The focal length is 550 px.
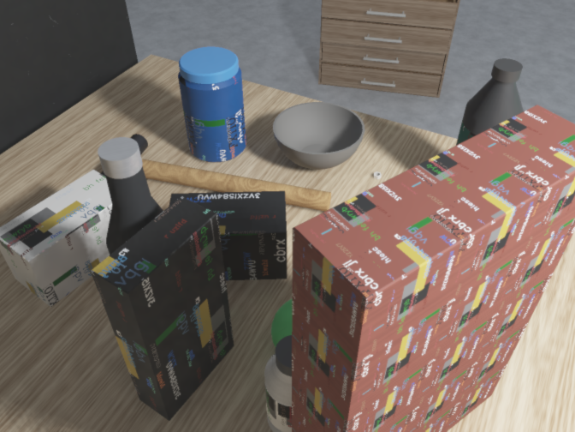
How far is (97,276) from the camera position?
0.384 meters

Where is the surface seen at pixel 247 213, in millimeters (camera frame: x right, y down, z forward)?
(-43, -3, 589)

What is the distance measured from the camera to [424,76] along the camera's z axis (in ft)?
7.298

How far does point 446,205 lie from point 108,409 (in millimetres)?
383

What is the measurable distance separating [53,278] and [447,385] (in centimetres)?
40.9

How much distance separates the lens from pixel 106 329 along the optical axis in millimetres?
571

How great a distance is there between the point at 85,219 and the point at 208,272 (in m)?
0.204

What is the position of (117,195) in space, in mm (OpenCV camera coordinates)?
(-132, -16, 426)

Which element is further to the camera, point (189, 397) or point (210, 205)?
point (210, 205)

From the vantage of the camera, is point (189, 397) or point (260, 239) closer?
point (189, 397)

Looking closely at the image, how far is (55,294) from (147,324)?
0.768 feet

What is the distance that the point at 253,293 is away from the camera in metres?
0.605

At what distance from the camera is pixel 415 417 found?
39.6 centimetres

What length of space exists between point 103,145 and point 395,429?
299 mm

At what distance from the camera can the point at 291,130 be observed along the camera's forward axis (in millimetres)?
794

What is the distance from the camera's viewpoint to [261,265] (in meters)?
0.601

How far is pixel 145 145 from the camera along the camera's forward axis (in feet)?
2.567

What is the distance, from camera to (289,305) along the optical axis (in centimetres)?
51.6

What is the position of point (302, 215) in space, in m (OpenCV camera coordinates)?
(0.019, -0.001, 0.695)

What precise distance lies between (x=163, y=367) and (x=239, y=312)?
146mm
